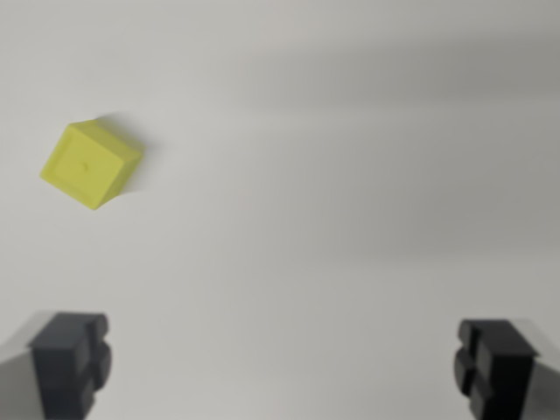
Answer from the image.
**Question:** Compute the depth of the yellow cube in camera coordinates.
a: 14 cm
b: 23 cm
c: 38 cm
**Answer:** c

**Question:** How wide is the yellow cube where the fingers would close on it?
a: 7 cm
b: 16 cm
**Answer:** a

